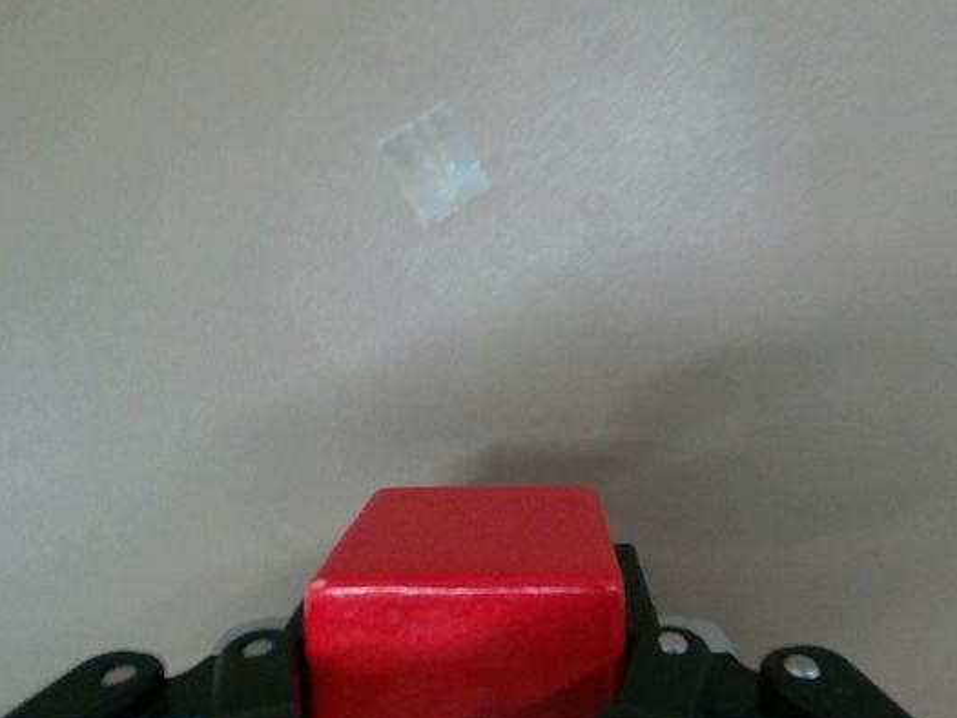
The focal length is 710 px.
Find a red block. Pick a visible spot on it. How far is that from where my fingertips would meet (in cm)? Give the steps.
Where the fingertips would meet: at (482, 581), depth: about 16.4 cm
Red block: at (467, 615), depth: about 11.0 cm
Ahead = object depth - fingertip depth = 11.0 - 16.4 = -5.4 cm
Right of the fingertips: about 0.1 cm
Down from the fingertips: about -1.5 cm
Straight-line distance = sqrt(ahead^2 + right^2 + down^2) = sqrt((-5.4)^2 + 0.1^2 + (-1.5)^2) = 5.6 cm
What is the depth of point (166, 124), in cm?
20.9
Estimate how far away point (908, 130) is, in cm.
20.0
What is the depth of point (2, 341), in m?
0.213
